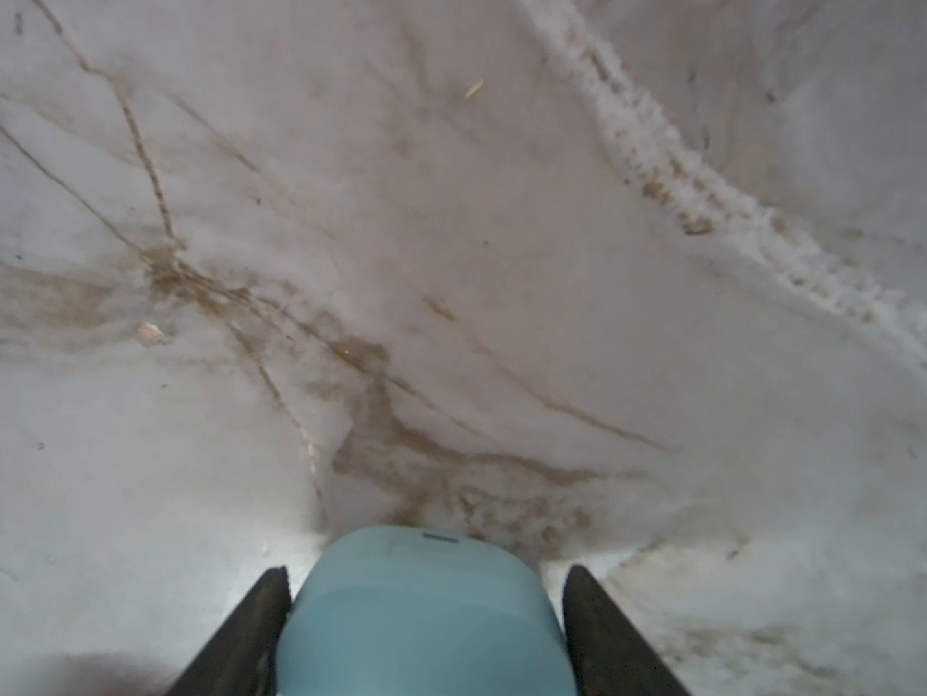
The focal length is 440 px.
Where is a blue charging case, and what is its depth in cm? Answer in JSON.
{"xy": [420, 639], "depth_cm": 8.2}
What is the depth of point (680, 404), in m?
0.096
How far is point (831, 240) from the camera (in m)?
0.088
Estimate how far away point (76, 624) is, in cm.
11.7
